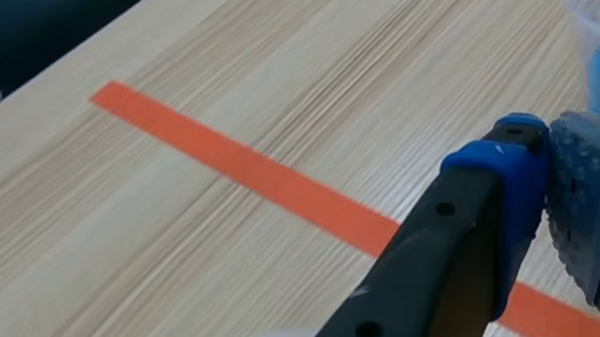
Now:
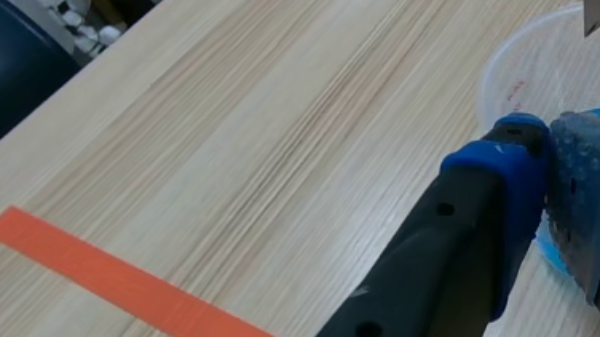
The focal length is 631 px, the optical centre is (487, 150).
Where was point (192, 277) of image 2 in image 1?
[274, 145]
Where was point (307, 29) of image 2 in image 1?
out of view
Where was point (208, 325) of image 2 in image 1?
[287, 184]
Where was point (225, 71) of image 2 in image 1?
out of view
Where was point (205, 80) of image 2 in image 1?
out of view
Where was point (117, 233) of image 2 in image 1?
[207, 108]
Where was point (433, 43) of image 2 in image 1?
out of view
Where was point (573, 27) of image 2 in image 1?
out of view
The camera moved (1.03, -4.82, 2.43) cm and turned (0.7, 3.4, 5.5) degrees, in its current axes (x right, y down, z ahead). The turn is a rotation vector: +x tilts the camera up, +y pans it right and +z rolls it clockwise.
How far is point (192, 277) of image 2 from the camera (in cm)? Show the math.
Match in image 1: (274, 145)
Lens distortion: small
Corrected for the turn = (274, 145) rotated by (-0.7, -3.4, -5.5) degrees = (232, 175)
Shift in y = 175 - 277 = -102 px
Pixels from centre = 175 - 150 = 25 px
Depth = (focal length * move down - pixels from centre * move ahead) / shift = (631 * (-4.82) - 25 * 2.43) / (-102) = (-3041.42 - 60.75) / (-102) = -3102.17 / (-102) = 30.4 cm
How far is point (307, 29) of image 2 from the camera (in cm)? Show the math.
Match in image 1: out of view, so can't triangulate
Depth: about 42.6 cm
